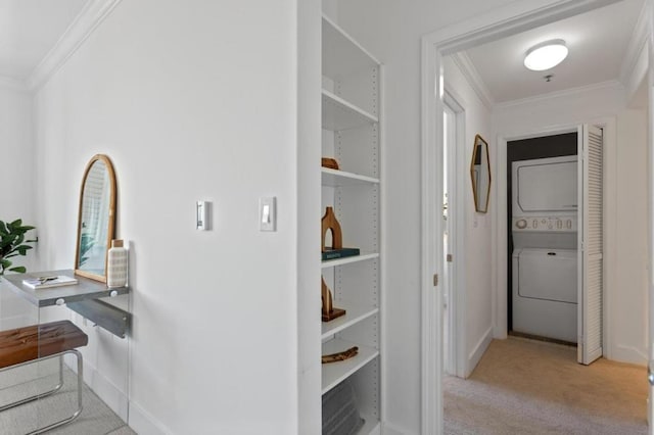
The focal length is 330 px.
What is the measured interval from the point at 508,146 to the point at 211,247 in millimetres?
3960

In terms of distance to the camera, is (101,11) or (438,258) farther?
(101,11)

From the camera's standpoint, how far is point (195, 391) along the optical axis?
148cm

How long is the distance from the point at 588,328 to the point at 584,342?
0.13 m

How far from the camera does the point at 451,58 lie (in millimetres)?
2451

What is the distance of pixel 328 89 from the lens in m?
1.87

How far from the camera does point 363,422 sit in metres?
1.74

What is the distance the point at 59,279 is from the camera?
6.81 feet

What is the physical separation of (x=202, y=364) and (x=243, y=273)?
51 centimetres

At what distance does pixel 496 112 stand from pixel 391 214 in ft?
8.78

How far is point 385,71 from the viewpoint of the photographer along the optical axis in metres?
1.76

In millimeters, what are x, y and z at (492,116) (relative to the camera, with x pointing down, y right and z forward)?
(-1106, 1813, 3672)

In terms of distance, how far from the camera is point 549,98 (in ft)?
11.0

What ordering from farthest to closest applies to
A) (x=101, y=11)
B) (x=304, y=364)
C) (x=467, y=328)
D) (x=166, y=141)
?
(x=467, y=328) > (x=101, y=11) > (x=166, y=141) > (x=304, y=364)

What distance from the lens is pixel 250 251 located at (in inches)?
48.6

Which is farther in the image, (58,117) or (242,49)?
(58,117)

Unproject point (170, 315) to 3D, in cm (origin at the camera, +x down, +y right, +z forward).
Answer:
(47, -76, 161)

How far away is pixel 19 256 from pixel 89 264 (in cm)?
187

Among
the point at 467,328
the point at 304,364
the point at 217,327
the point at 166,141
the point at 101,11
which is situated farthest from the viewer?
the point at 467,328

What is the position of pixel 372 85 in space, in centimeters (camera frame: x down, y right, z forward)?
(-70, 24, 177)

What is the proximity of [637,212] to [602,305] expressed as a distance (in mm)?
880

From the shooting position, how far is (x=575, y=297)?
3480mm

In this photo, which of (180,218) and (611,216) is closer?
(180,218)
